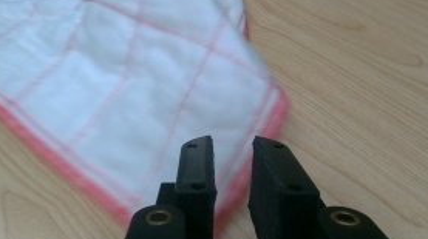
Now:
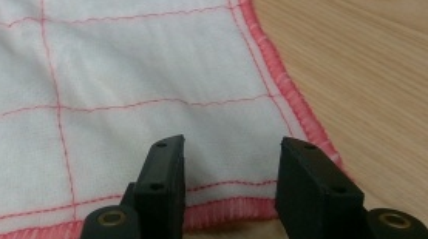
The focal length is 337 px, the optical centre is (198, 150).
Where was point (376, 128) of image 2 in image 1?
[400, 163]
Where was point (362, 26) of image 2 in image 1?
[395, 86]
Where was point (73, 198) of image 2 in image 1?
hidden
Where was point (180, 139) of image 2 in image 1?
on the gripper
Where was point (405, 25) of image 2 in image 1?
out of view
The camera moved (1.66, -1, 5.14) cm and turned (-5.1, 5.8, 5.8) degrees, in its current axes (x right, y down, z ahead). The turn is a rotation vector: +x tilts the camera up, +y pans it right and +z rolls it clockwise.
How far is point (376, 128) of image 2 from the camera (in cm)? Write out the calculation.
Same point in image 1: (400, 163)
Lens distortion: small
Without the rotation = (400, 163) rotated by (5.1, -5.8, -5.8) degrees = (355, 115)
Disparity in x = 355 - 376 = -21 px
Pixels from centre = 355 - 198 = 157 px
Depth = (focal length * move right - pixels from centre * move ahead) / disparity = (337 * 1.66 - 157 * 5.14) / (-21) = (559.42 - 806.98) / (-21) = -247.56 / (-21) = 11.8 cm
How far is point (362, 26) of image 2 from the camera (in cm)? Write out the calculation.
Same point in image 1: (395, 86)
Lens distortion: small
Without the rotation = (395, 86) rotated by (5.1, -5.8, -5.8) degrees = (347, 41)
Disparity in x = 347 - 362 = -15 px
Pixels from centre = 347 - 198 = 149 px
Depth = (focal length * move right - pixels from centre * move ahead) / disparity = (337 * 1.66 - 149 * 5.14) / (-15) = (559.42 - 765.86) / (-15) = -206.44 / (-15) = 13.8 cm
